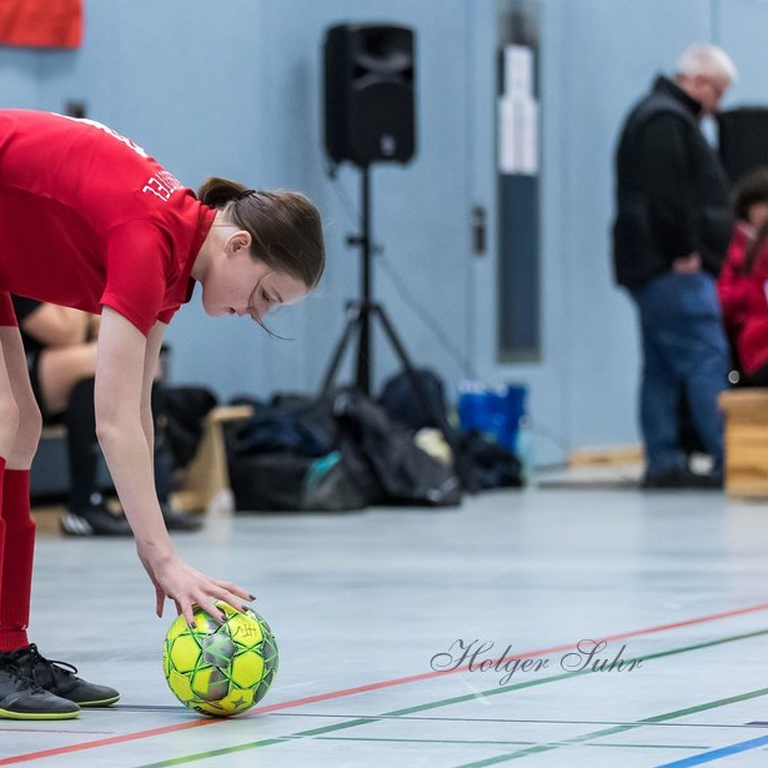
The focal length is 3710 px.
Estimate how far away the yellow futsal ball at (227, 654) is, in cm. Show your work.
Edge pixels: (162, 661), (279, 661)
True size ≈ 18.8 cm
Size in the image = 279 − 162 = 117 px
Distance = focal length × true size / size in the image = 3710 × 18.8 / 117 = 596.1 cm
